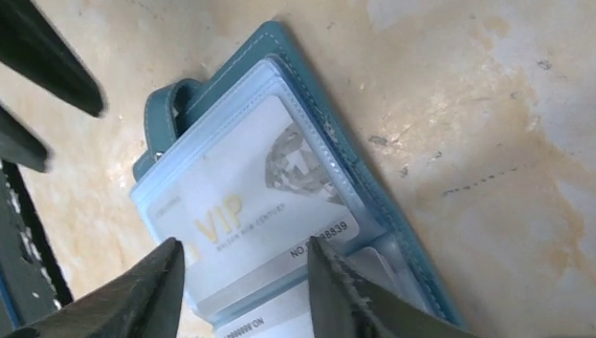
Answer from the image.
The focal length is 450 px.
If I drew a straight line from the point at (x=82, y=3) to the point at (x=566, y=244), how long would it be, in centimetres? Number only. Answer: 22.8
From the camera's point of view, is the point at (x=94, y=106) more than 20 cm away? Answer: No
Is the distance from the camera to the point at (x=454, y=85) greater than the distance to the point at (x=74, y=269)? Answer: No
